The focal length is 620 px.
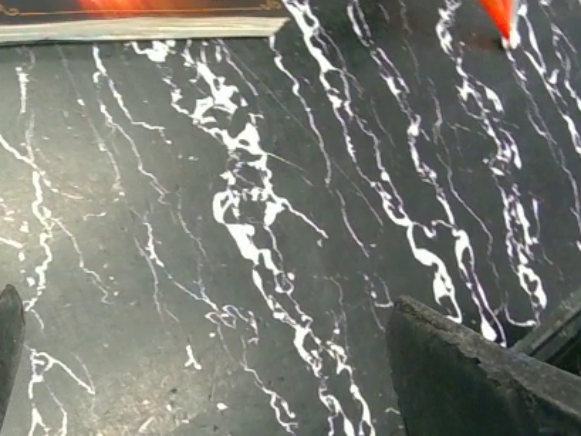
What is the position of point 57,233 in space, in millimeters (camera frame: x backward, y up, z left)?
(-326, -9, 128)

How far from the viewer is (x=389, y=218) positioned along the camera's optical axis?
1.567ft

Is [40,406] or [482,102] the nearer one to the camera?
[40,406]

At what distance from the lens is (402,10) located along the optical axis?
53.6 cm

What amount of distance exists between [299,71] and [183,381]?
23.6 cm

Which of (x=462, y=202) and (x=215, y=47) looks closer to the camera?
(x=215, y=47)

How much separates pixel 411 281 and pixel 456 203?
0.290 feet

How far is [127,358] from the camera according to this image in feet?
1.099

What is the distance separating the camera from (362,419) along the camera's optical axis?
1.392 ft

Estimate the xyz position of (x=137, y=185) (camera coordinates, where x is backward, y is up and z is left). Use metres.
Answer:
(-0.360, 0.020, 0.092)

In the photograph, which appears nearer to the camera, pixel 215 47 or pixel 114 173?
pixel 114 173

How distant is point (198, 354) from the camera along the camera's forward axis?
0.362m

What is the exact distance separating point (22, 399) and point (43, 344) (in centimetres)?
3.0

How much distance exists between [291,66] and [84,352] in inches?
9.89

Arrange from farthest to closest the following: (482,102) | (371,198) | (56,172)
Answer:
(482,102)
(371,198)
(56,172)

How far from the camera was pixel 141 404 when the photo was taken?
1.098 ft

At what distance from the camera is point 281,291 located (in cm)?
40.6

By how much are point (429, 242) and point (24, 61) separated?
32.4cm

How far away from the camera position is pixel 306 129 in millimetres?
447

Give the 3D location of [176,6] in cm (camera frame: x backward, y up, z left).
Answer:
(-37.9, 13.2, 7.1)

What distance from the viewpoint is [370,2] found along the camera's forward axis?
0.514 m

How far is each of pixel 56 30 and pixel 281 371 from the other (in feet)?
0.812

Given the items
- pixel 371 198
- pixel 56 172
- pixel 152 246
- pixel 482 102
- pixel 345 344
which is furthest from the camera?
pixel 482 102
